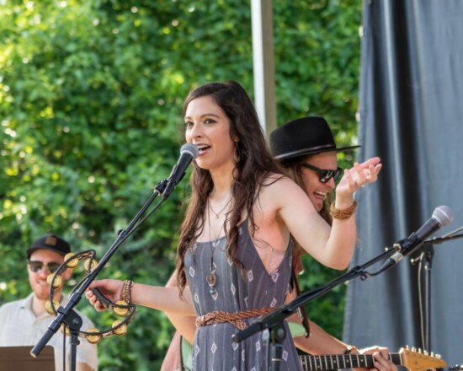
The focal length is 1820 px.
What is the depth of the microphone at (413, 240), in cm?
553.5
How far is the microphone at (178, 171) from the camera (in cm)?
611.3
